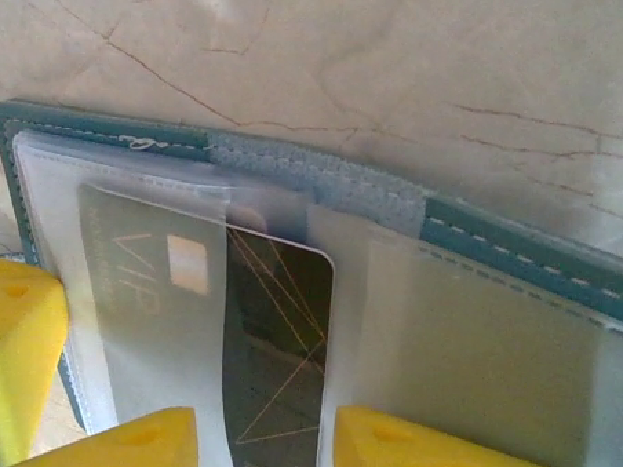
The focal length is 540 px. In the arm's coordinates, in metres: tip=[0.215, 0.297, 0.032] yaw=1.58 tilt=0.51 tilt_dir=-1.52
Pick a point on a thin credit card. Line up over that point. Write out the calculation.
Thin credit card: at (156, 266)
Where the gripper would land: (290, 395)
Gap right in the image ≈ -0.029 m
Gap up in the image ≈ 0.020 m
Image right, in the arm's axes = (cos(yaw), sin(yaw)) = (cos(1.58), sin(1.58)) = (-0.009, 1.000)
Image up, in the arm's axes = (-sin(yaw), cos(yaw)) = (-1.000, -0.009)
Move = gap right * image right + gap up * image up = -0.029 * (-0.009, 1.000) + 0.020 * (-1.000, -0.009) = (-0.020, -0.029) m
Goal = tip + move = (0.215, 0.297) + (-0.020, -0.029) = (0.195, 0.268) m
Distance to move = sqrt((-0.020)^2 + (-0.029)^2) = 0.035 m
Lined up to begin with (within 0.02 m)? 0.035 >= 0.02, so no
